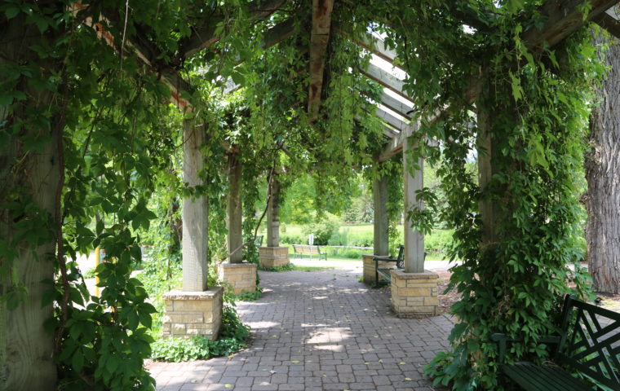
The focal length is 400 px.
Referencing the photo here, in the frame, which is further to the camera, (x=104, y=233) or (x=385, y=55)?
(x=385, y=55)

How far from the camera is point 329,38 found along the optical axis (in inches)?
163

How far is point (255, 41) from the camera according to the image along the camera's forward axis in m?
3.23

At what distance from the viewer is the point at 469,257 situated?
3.46 meters

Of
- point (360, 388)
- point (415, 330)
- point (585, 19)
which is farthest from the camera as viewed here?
point (415, 330)

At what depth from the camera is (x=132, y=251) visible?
1657 millimetres

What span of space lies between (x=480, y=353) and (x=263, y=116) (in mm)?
3175

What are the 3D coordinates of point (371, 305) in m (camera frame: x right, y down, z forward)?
(1.17, 2.09, 7.64)

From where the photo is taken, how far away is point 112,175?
168 centimetres

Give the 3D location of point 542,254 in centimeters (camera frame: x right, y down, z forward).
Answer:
(180, 46, 309)

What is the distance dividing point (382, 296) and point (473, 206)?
5.37m

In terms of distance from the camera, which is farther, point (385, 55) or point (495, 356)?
point (385, 55)

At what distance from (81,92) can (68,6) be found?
1.11 ft

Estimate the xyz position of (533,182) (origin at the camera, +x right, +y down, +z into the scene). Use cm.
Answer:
(174, -10, 311)

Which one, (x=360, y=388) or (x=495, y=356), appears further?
(x=360, y=388)

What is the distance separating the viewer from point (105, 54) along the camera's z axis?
170cm

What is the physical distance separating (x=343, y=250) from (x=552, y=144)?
59.3 feet

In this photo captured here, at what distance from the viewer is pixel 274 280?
11.2 metres

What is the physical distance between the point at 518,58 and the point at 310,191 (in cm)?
1304

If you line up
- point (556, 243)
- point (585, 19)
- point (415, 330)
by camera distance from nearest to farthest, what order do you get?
1. point (585, 19)
2. point (556, 243)
3. point (415, 330)

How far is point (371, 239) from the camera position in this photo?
73.6ft

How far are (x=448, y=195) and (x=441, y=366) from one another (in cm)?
172

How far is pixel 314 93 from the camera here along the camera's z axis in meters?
5.58
